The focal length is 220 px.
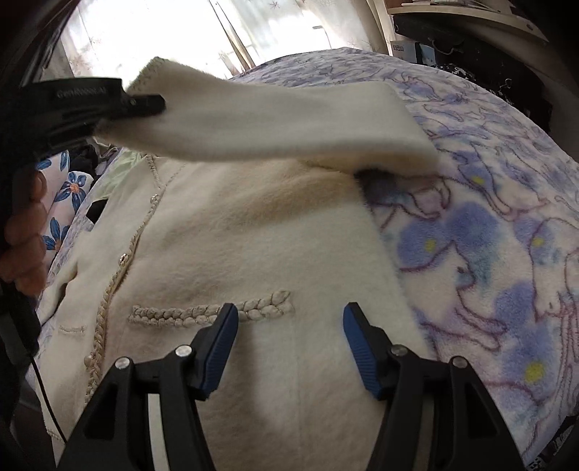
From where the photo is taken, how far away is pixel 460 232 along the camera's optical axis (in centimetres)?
12.0

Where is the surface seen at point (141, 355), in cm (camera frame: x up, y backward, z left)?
(-7.8, -12.3, 11.0)

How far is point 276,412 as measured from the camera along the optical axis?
8.6 cm

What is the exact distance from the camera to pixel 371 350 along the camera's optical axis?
7.5cm

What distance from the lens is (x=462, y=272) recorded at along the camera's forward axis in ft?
0.346

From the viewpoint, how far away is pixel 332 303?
119 millimetres

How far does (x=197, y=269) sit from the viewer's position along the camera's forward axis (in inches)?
6.50

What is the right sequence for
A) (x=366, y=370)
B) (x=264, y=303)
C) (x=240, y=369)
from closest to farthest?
(x=366, y=370)
(x=240, y=369)
(x=264, y=303)

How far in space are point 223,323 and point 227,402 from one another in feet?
0.152

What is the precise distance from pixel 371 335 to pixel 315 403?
4.3cm

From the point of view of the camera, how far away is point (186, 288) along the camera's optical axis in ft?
0.505

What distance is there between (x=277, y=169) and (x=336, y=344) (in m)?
0.179

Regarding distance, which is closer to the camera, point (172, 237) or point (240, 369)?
point (240, 369)

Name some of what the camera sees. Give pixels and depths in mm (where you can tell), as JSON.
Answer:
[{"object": "cream cardigan", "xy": [253, 254], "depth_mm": 159}, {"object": "sleeve", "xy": [282, 123]}, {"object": "short braided strip", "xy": [214, 312]}, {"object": "bed", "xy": [507, 254]}]

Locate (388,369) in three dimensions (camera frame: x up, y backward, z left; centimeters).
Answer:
(-4.4, -6.8, -3.7)

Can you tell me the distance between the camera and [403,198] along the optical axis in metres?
0.158

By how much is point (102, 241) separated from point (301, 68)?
760 millimetres

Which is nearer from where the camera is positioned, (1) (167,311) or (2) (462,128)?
(1) (167,311)
